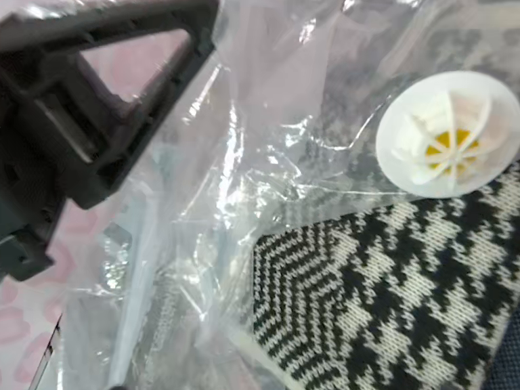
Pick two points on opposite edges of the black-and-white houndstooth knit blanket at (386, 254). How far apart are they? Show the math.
Actual size ≈ 10.0 cm
Opposite edges: (319, 222), (510, 315)
Size in pixels = √((510 - 319)² + (315 - 222)²) = 212 px
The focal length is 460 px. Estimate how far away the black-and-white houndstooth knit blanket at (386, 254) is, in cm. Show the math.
Distance from the camera = focal length × actual size / size in pixels = 460 × 10.0 / 212 = 21.7 cm
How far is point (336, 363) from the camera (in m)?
0.225
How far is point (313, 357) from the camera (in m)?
0.234
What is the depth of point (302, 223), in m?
0.263
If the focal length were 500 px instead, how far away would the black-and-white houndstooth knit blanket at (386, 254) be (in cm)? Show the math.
Distance from the camera = focal length × actual size / size in pixels = 500 × 10.0 / 212 = 23.6 cm
